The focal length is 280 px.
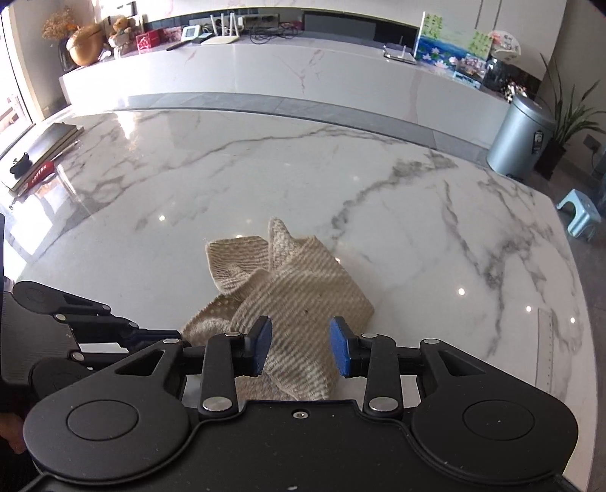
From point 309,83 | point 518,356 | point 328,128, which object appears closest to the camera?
point 518,356

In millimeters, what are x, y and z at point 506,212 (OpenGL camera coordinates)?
(316, 65, -351)

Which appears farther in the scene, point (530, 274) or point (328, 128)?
point (328, 128)

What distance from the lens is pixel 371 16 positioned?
1.079 metres

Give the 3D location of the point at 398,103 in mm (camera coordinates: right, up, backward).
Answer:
(488, 758, -1218)

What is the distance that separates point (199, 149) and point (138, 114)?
250 mm

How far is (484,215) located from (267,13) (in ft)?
5.242

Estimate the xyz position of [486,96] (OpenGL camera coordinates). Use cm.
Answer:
(91.1, 77.6, -100.8)

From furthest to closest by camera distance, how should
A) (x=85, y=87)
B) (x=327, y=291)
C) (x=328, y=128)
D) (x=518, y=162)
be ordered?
(x=85, y=87) → (x=518, y=162) → (x=328, y=128) → (x=327, y=291)

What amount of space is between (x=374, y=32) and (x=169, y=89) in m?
1.278

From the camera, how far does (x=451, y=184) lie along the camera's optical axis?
0.375 meters

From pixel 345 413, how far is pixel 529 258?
39.7 centimetres

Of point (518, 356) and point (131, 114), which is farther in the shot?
point (131, 114)

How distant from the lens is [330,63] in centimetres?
114.6

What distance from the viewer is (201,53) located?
3.947 feet

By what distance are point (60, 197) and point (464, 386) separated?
53.7cm

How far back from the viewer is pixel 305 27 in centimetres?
126.4

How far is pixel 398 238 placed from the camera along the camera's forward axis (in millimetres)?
309

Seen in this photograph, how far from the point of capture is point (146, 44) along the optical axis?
4.234ft

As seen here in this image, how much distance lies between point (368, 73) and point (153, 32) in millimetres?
1466

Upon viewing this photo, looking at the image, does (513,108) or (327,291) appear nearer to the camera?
(327,291)

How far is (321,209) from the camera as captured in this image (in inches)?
12.91

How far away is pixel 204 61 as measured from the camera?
1.242 metres
